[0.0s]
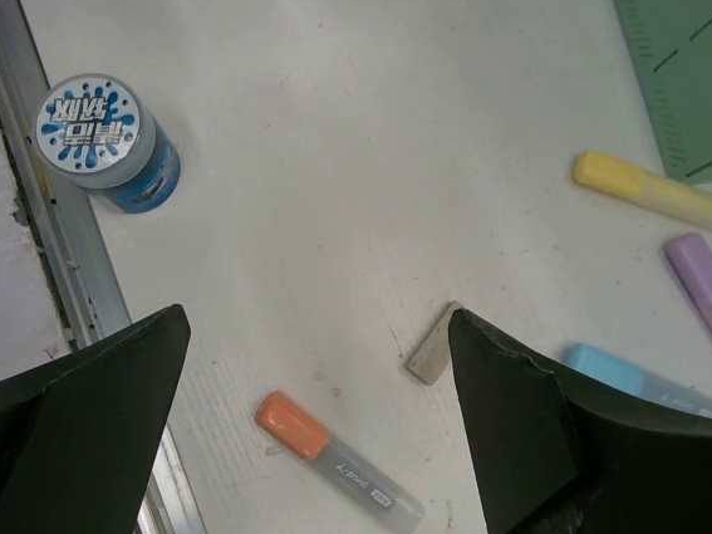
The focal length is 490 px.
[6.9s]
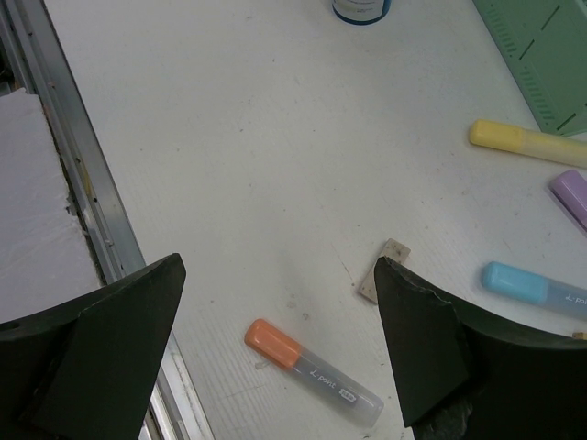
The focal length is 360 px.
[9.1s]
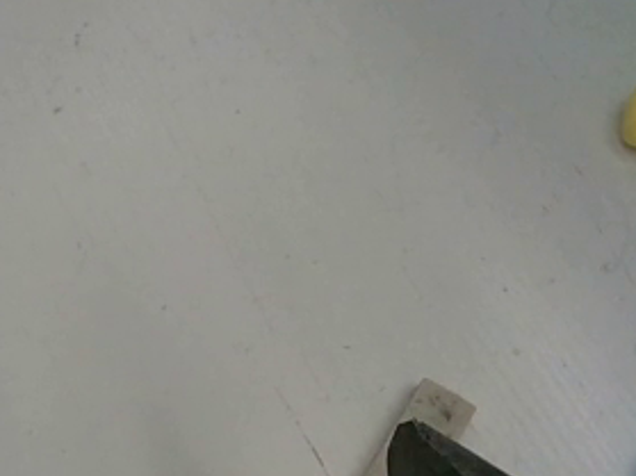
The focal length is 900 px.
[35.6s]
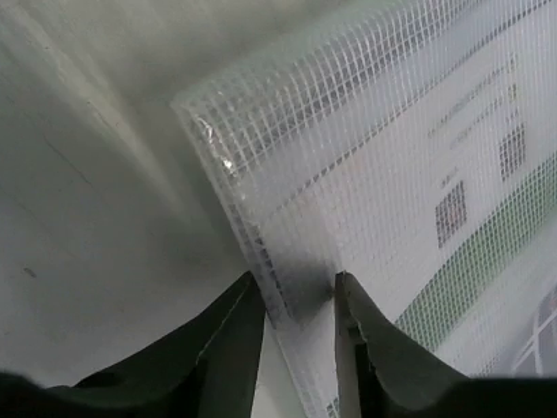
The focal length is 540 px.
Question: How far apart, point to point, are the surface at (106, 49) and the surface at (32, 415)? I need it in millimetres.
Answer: 96 millimetres

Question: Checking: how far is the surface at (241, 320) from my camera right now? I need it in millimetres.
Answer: 112 millimetres

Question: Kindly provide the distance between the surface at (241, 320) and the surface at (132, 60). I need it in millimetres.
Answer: 63 millimetres

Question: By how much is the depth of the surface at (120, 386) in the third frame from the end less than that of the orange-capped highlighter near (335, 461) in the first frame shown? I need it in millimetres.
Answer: 199 millimetres

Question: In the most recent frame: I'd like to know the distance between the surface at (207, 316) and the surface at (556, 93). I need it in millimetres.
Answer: 187 millimetres

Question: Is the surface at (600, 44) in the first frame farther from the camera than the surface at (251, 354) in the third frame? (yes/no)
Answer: Yes

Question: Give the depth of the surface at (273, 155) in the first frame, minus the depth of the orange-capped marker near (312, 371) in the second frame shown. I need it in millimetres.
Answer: 71 millimetres

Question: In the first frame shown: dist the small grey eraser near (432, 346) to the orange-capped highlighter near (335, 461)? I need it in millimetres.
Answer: 92 millimetres

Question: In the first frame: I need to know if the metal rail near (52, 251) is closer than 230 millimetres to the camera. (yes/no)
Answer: No

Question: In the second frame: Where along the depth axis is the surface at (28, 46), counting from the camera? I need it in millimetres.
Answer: 422 millimetres

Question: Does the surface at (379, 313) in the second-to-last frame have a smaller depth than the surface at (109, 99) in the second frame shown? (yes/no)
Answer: Yes

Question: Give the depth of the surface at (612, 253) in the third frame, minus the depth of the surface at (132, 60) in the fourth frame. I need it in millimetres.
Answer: 224 millimetres

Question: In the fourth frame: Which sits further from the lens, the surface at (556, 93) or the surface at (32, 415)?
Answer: The surface at (556, 93)

